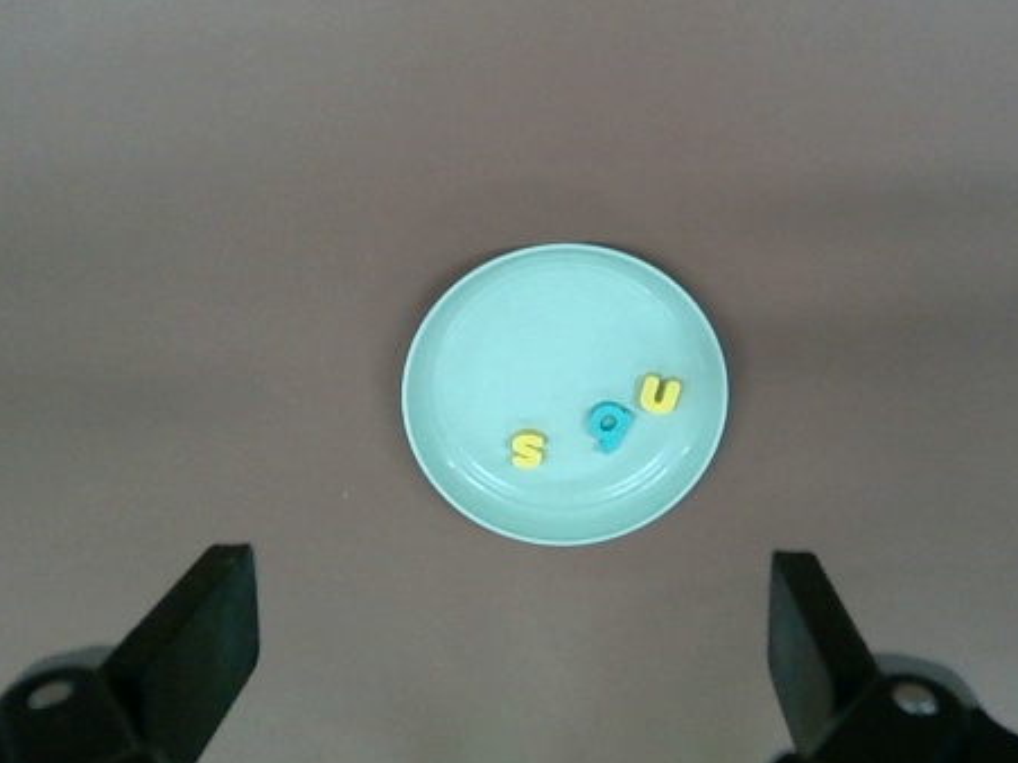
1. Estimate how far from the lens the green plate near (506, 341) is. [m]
Looks like 0.54 meters.
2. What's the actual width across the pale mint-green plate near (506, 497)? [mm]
I'd estimate 198 millimeters.
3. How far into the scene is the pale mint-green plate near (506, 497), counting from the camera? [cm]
Roughly 56 centimeters from the viewpoint.
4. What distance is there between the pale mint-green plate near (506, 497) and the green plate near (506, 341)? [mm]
Around 104 millimeters.
